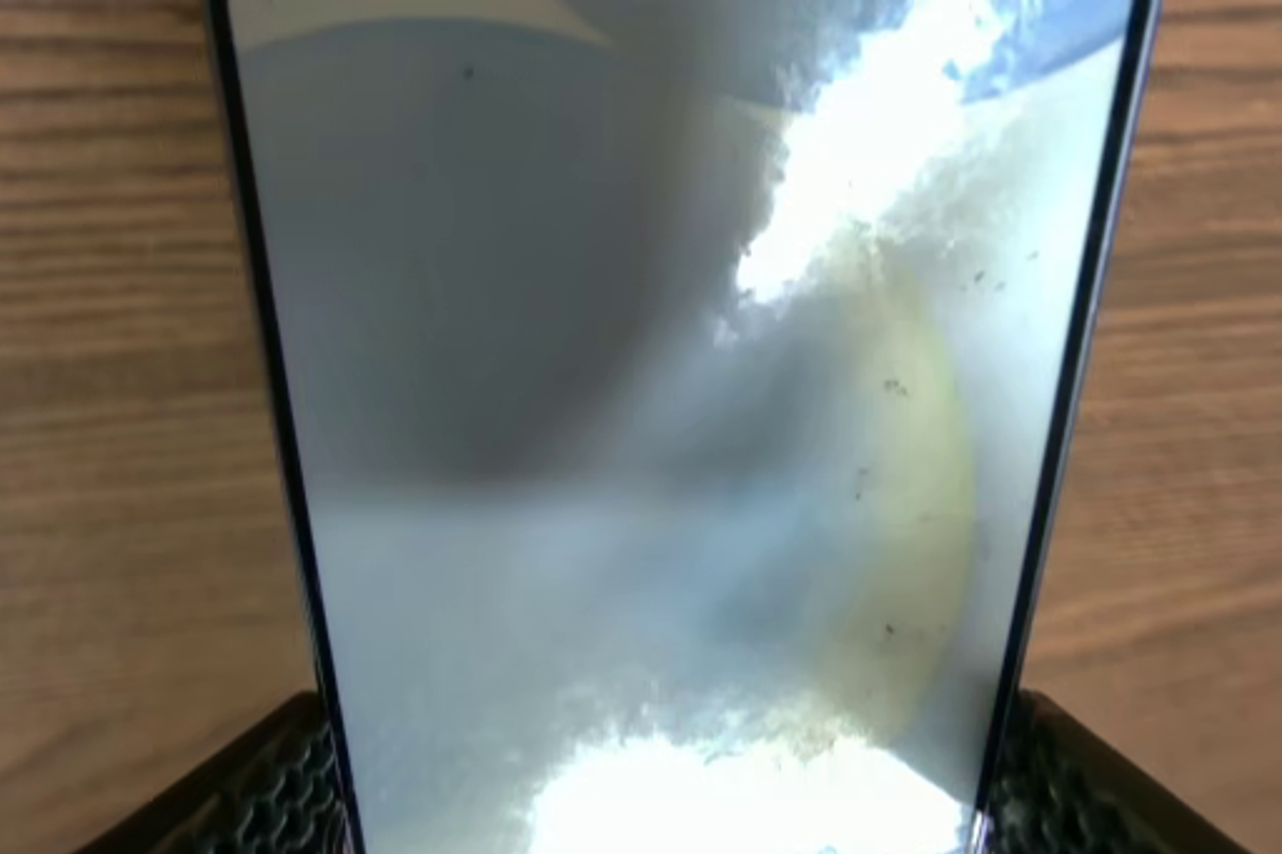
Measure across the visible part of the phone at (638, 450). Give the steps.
Physical size ≈ 8.2 cm
Edges: (281, 450), (1062, 450)
Size in the image = 1062 - 281 = 781 px
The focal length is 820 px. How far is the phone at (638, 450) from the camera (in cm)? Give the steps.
Distance = focal length * physical size / size in the image = 820 * 8.2 / 781 = 8.6 cm
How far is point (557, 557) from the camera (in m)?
0.088
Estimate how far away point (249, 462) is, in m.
0.161
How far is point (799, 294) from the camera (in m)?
0.080
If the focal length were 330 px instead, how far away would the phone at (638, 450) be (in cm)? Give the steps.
Distance = focal length * physical size / size in the image = 330 * 8.2 / 781 = 3.5 cm
